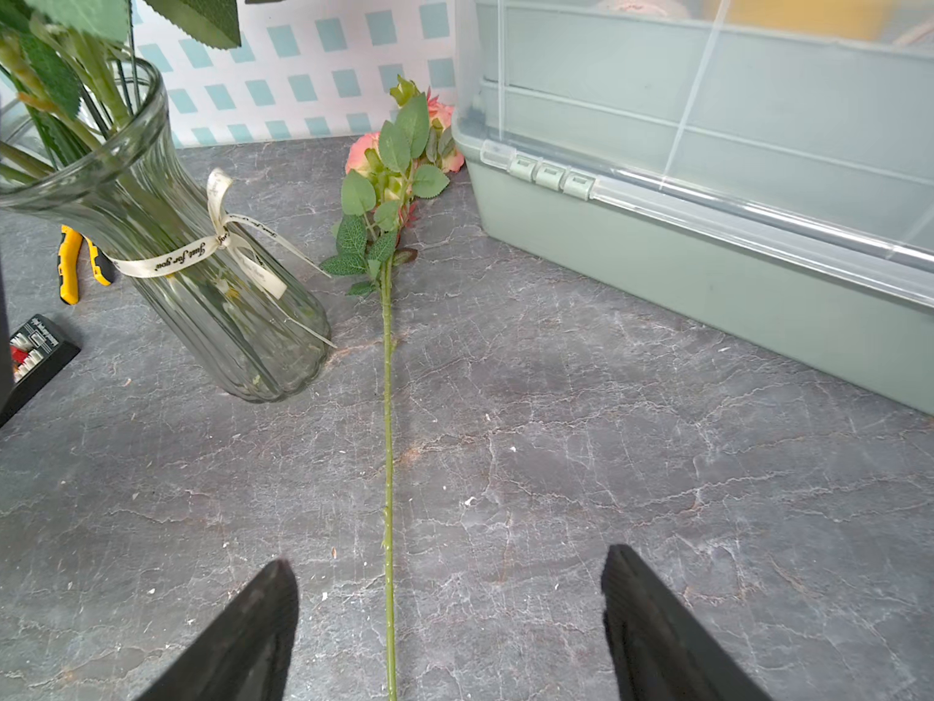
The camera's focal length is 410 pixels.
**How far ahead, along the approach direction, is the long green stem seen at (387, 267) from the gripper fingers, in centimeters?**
31.9 centimeters

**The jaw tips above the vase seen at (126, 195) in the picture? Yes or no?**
no

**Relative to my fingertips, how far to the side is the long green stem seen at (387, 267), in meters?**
0.054 meters left

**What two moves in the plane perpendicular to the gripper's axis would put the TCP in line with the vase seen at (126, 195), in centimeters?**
15.6 centimeters left / 6.4 centimeters up

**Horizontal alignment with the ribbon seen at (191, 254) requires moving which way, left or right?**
left

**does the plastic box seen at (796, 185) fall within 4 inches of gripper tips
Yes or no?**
no

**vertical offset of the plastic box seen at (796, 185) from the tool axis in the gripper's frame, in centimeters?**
6.6 centimeters up

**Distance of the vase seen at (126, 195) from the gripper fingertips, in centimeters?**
22.5 centimeters

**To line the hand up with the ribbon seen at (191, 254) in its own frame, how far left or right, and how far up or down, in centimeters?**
14.7 centimeters left / 3.1 centimeters up

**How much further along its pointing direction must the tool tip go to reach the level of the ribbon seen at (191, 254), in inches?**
6.9 inches

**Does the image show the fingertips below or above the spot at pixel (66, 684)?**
above

